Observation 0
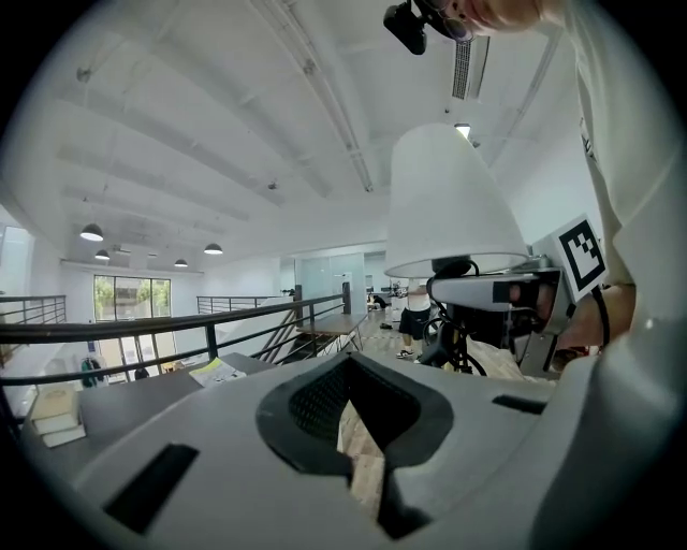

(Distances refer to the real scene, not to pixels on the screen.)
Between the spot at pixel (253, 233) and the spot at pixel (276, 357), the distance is thirteen feet.
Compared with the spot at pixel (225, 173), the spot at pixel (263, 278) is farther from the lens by eight feet.
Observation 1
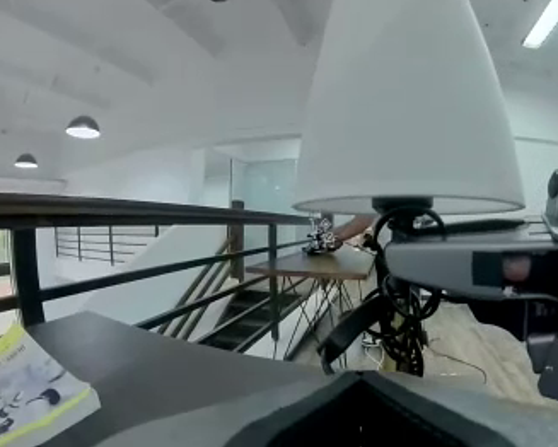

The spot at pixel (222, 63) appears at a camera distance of fourteen feet.
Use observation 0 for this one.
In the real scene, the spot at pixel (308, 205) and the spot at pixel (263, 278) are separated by nine feet, point to point.
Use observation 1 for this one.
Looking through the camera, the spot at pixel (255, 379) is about one foot away.
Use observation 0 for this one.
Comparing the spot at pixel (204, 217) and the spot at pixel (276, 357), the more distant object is the spot at pixel (204, 217).
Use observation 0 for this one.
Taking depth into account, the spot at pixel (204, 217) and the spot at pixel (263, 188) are eight feet apart.
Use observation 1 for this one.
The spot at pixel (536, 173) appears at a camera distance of seven feet.
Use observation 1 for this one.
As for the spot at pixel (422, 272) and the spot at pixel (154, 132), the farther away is the spot at pixel (154, 132).
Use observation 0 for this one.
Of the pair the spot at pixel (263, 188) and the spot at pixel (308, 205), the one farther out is the spot at pixel (308, 205).
